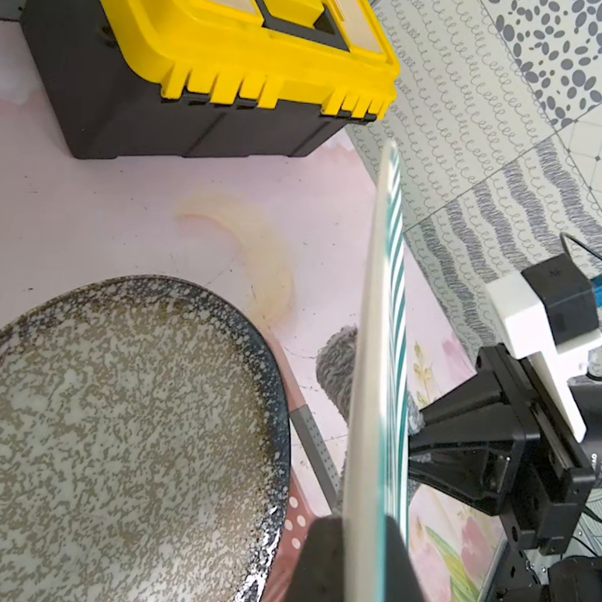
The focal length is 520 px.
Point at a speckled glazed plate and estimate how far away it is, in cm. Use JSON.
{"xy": [54, 559], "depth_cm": 27.1}
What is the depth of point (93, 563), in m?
0.289
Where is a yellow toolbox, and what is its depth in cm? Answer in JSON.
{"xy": [209, 42], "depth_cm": 38.2}
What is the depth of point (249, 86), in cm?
43.9
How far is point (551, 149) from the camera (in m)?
0.759
